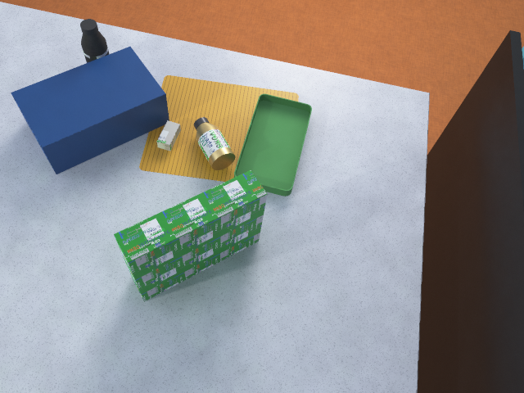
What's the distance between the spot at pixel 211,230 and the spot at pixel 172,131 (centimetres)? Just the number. 31
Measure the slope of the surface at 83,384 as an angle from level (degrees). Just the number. 0
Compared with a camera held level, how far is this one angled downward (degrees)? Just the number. 60
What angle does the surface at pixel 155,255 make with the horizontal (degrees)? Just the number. 90
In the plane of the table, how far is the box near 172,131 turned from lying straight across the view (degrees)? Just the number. 74
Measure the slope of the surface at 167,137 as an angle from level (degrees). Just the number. 1
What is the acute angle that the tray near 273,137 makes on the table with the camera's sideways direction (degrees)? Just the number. 76
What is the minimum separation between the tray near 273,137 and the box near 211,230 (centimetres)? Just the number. 7
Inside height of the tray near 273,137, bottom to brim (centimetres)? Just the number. 2
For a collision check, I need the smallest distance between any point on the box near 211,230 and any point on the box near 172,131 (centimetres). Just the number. 20
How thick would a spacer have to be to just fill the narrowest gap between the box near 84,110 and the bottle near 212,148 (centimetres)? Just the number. 6
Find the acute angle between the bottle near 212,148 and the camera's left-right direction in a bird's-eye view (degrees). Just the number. 62
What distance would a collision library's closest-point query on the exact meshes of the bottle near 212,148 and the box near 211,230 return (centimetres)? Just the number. 12
